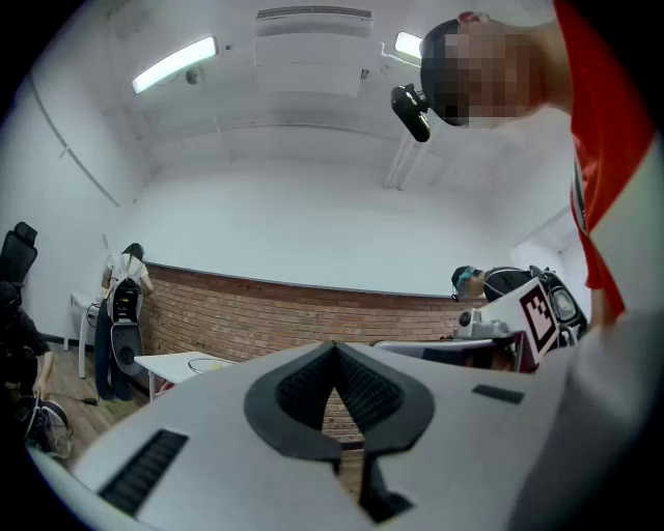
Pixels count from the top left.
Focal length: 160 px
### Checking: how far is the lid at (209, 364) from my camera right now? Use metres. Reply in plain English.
0.80 metres or so.

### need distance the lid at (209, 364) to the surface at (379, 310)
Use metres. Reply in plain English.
The distance is about 1.45 metres.

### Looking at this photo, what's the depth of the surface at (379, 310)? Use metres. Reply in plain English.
1.43 metres from the camera.

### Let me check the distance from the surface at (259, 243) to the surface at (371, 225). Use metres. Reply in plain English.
approx 1.17 metres

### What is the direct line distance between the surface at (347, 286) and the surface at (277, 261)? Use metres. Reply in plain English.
They're about 0.66 metres apart.

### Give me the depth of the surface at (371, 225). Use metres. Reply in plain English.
About 1.65 metres from the camera.

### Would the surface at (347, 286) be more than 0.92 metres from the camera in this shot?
yes

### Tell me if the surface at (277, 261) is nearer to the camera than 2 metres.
yes

